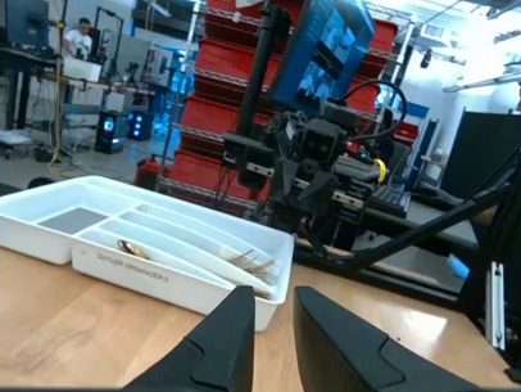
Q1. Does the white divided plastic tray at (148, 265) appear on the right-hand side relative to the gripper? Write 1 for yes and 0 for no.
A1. 0

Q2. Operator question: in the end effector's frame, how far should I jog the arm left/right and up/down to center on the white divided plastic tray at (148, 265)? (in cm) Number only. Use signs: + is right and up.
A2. -11.6, -14.0

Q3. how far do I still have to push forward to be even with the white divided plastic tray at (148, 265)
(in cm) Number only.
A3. 34.0

